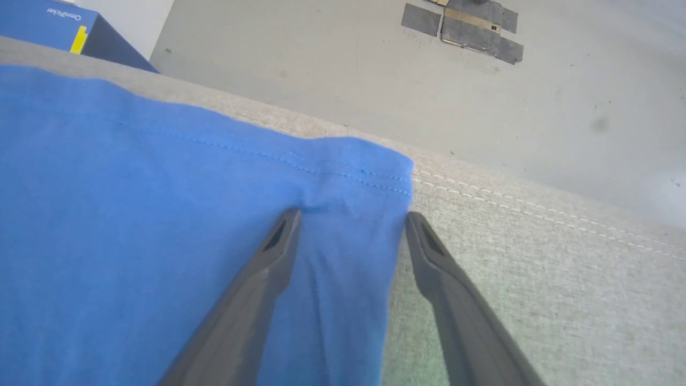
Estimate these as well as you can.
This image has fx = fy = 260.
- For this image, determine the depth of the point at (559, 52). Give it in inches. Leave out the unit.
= 20.7
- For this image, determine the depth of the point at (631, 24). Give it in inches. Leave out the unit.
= 21.9
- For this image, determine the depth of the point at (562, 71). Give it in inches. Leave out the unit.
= 20.6
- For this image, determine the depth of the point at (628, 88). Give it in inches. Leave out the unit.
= 21.5
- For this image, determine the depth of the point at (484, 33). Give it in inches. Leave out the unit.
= 20.9
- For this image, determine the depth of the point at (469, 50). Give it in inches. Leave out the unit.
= 20.5
